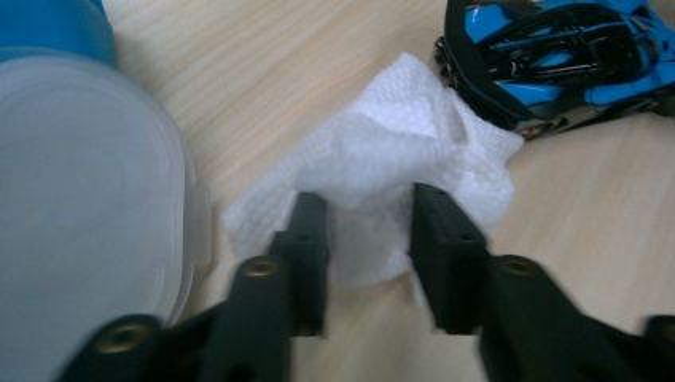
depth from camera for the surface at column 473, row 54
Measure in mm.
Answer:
About 143mm.
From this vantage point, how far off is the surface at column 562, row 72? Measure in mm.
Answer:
150mm.
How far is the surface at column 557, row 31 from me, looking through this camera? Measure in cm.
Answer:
Its depth is about 15.4cm.
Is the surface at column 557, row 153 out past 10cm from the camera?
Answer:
Yes.
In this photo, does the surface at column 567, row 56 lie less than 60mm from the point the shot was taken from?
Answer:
No.
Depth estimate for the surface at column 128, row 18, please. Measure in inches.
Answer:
The camera is 6.2in from the surface at column 128, row 18.
